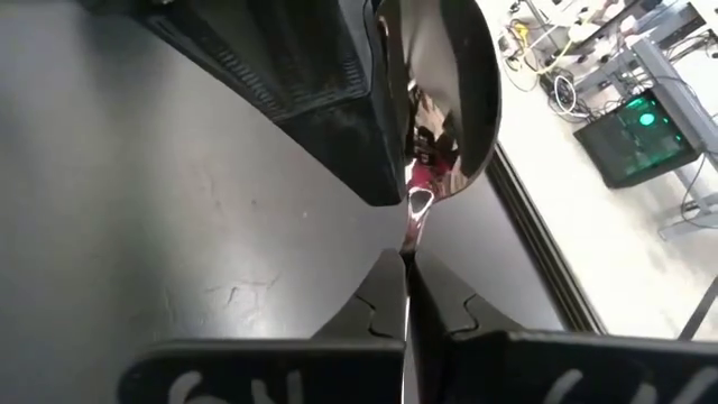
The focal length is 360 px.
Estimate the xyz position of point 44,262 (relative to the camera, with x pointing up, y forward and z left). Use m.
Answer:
(-0.038, 0.234, 0.209)

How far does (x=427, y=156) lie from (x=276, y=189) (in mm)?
245

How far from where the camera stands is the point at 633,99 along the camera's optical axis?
286.2cm

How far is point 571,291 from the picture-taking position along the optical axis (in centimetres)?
45.0

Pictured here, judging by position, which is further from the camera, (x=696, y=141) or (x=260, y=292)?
(x=696, y=141)

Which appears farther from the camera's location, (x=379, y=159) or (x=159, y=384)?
(x=379, y=159)

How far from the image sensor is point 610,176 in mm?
3020

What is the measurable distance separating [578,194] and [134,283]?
2.574m

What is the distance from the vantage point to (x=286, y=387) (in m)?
0.035

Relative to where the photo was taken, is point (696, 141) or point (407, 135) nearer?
point (407, 135)

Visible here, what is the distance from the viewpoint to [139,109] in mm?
303

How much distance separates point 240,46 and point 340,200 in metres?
0.279

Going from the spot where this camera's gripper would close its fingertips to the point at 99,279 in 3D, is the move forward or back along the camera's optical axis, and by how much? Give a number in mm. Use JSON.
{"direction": "forward", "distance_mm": 135}

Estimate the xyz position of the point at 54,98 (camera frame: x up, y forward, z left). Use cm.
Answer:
(8.2, 27.6, 23.9)

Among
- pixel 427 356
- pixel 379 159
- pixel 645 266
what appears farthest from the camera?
pixel 645 266

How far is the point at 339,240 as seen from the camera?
34.2 centimetres

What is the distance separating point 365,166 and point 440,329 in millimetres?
53

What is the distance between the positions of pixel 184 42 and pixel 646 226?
317.8cm

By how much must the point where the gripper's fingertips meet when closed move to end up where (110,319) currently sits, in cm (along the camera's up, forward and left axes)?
(-5.9, 12.9, 17.9)

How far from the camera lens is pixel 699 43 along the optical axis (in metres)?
2.674

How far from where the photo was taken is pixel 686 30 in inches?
106.48

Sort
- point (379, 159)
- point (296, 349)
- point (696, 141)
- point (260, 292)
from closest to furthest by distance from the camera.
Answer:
point (296, 349) < point (379, 159) < point (260, 292) < point (696, 141)

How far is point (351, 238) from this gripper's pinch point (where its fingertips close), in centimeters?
24.1

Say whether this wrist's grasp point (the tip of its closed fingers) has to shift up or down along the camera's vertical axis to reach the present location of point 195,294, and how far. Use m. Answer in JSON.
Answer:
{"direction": "down", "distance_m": 0.049}

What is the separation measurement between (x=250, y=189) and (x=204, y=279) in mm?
88

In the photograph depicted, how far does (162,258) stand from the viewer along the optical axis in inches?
10.50

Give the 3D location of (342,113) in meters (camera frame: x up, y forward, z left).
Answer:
(0.023, 0.092, 0.005)
